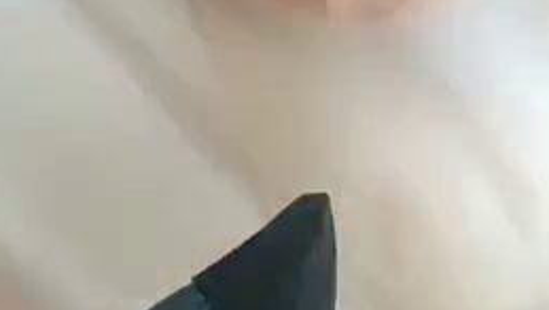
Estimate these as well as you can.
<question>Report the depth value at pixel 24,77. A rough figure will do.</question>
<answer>24 cm.</answer>
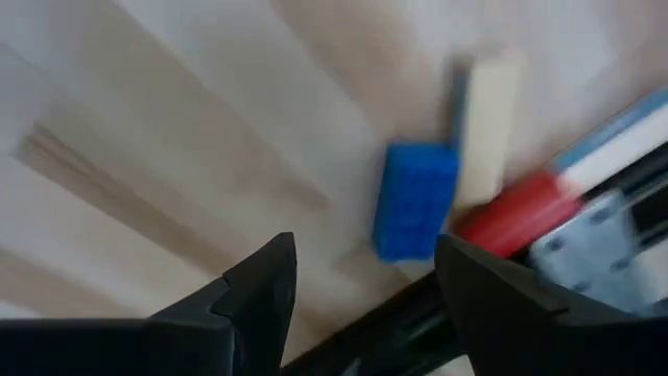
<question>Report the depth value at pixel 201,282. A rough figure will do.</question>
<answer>21 cm.</answer>
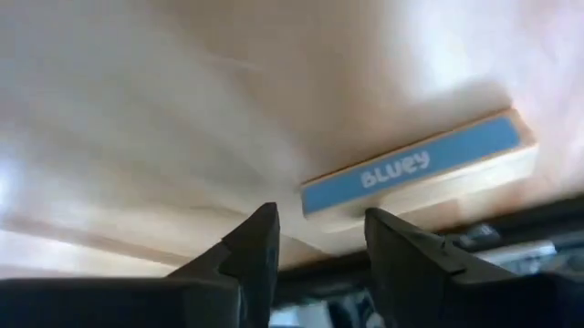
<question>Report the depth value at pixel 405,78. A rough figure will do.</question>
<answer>7 cm.</answer>
